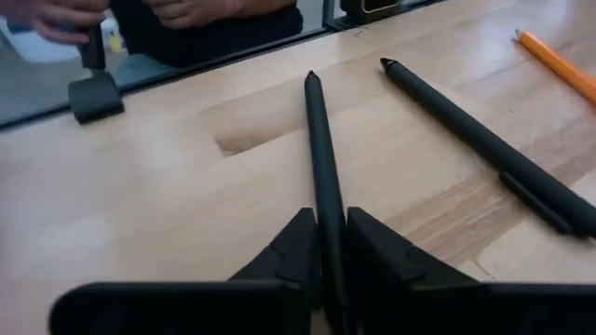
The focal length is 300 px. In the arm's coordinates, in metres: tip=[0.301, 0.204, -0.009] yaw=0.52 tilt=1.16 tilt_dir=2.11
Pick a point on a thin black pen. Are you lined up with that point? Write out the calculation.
Thin black pen: pixel (319, 159)
Where the gripper would land if lowered vertically: (328, 220)
Gap right in the picture ≈ -0.002 m
Gap up in the picture ≈ 0.029 m
Picture right, in the arm's axes = (cos(yaw), sin(yaw)) = (cos(0.52), sin(0.52)) = (0.868, 0.497)
Picture up, in the arm's axes = (-sin(yaw), cos(yaw)) = (-0.497, 0.868)
Move = gap right * picture right + gap up * picture up = -0.002 * (0.868, 0.497) + 0.029 * (-0.497, 0.868) = (-0.016, 0.024) m
Target = tip + move = (0.301, 0.204) + (-0.016, 0.024) = (0.285, 0.228) m
Distance to move = sqrt((-0.016)^2 + 0.024^2) = 0.029 m
Lined up (within 0.02 m)? 0.029 >= 0.02, so no
